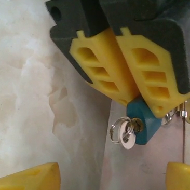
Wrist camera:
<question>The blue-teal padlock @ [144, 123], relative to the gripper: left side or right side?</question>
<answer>Right.</answer>
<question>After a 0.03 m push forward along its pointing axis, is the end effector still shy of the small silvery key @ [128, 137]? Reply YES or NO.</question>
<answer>NO.</answer>
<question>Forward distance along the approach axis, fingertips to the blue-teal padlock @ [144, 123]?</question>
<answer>Approx. 2.4 cm.</answer>
